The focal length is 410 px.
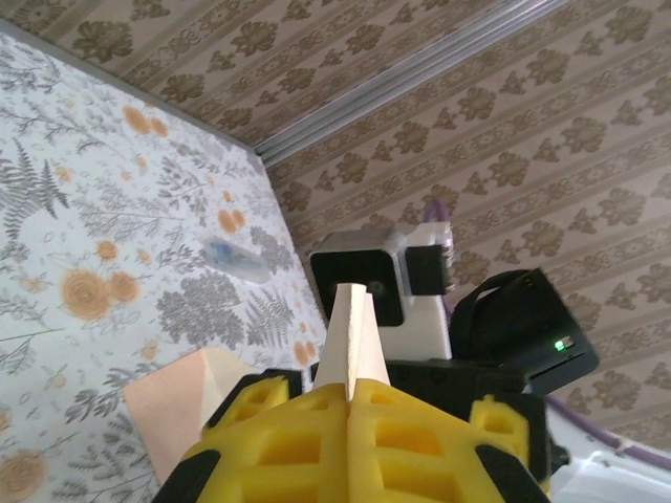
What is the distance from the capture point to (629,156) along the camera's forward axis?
692 millimetres

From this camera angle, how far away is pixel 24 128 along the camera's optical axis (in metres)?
0.366

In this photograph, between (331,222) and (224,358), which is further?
(331,222)

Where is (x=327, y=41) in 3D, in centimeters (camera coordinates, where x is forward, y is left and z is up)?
(65.4, 1.8, 34.0)

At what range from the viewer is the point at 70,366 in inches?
12.39

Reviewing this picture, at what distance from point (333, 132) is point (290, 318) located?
0.416 meters

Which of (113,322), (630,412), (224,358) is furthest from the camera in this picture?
(630,412)

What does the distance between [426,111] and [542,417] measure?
0.751 meters

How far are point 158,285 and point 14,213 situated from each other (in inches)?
5.80

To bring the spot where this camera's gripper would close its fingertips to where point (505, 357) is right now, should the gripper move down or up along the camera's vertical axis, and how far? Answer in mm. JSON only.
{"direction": "down", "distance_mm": 28}

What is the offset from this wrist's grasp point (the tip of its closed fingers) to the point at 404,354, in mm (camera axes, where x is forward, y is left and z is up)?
(115, -31, -18)

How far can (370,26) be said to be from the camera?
2.167ft

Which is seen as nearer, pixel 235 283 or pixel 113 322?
pixel 113 322

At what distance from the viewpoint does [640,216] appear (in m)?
0.685

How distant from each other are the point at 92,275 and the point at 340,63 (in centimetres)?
55.0

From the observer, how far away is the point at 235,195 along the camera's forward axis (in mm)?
682

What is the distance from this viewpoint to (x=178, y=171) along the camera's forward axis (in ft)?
1.836

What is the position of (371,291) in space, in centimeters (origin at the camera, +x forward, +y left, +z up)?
(18.6, -1.5, -1.8)

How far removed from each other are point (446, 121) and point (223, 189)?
1.462ft

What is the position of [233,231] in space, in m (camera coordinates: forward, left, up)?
(0.626, 0.162, 0.032)

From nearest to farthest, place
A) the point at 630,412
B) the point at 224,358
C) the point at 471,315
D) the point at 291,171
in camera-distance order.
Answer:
the point at 471,315 → the point at 224,358 → the point at 630,412 → the point at 291,171

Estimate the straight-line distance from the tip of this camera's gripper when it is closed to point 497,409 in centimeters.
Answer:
8.2

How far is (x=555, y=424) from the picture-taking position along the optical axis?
30.1cm

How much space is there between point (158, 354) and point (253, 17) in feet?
1.476

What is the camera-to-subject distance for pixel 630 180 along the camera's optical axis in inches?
27.21

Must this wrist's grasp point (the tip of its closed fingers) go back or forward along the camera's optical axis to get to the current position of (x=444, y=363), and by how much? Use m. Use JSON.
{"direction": "forward", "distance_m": 0.100}

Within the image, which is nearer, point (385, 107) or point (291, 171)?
point (385, 107)
